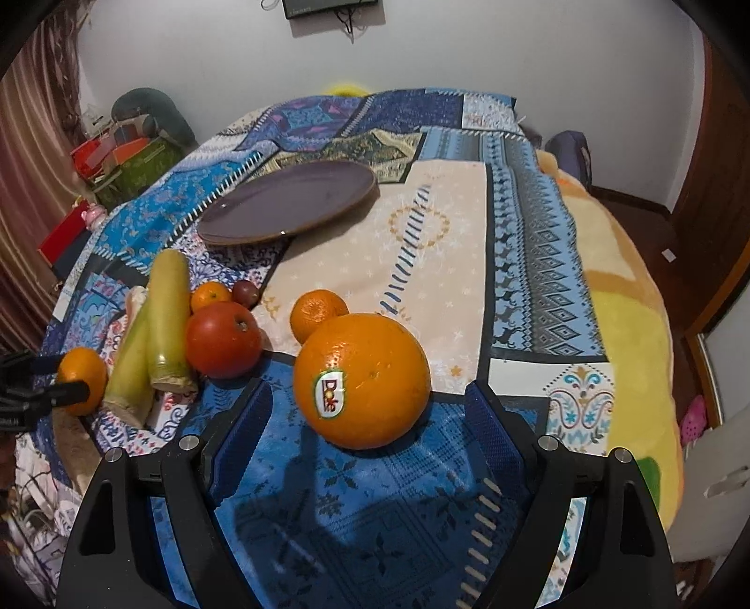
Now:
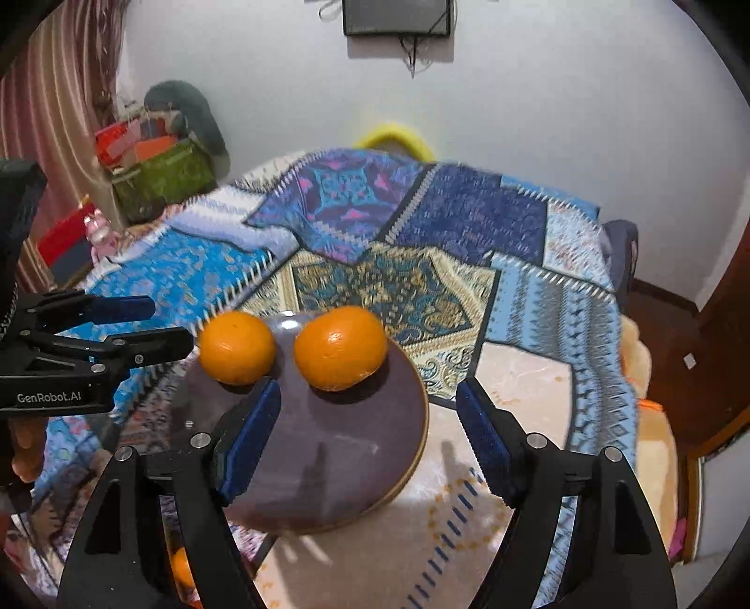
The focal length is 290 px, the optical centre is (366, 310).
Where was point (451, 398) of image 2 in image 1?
[395, 180]
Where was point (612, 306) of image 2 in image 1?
[525, 142]
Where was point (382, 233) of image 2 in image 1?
[338, 133]
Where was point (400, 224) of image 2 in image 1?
[350, 127]
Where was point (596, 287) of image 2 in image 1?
[507, 133]
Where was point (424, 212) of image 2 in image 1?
[368, 118]
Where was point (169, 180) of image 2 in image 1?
[149, 175]
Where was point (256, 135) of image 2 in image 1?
[221, 120]
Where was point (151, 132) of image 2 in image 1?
[125, 137]
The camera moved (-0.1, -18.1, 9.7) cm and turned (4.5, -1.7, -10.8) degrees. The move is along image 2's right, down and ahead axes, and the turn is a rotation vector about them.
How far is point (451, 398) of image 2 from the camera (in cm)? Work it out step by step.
Same point in image 1: (395, 180)
Lens distortion: too large to triangulate
Depth ≈ 21.3 cm
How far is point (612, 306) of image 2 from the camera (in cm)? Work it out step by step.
Same point in image 1: (525, 142)
Lens distortion: too large to triangulate
Depth ≈ 26.3 cm
